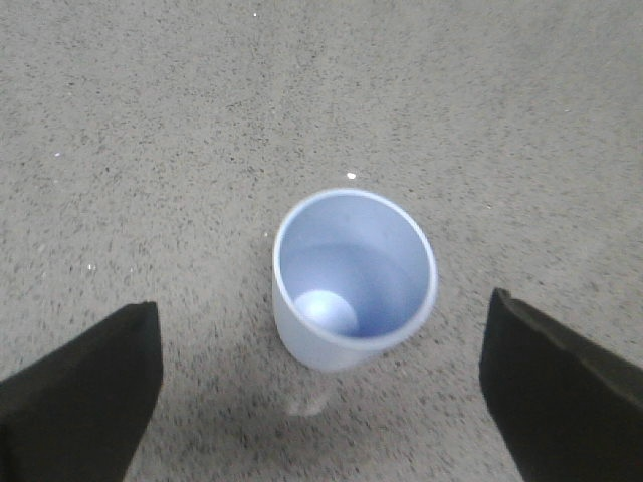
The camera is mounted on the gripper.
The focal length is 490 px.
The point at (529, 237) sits 38.3 centimeters from the camera.
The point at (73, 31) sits 40.3 centimeters from the camera.
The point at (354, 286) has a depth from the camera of 31.3 centimeters.
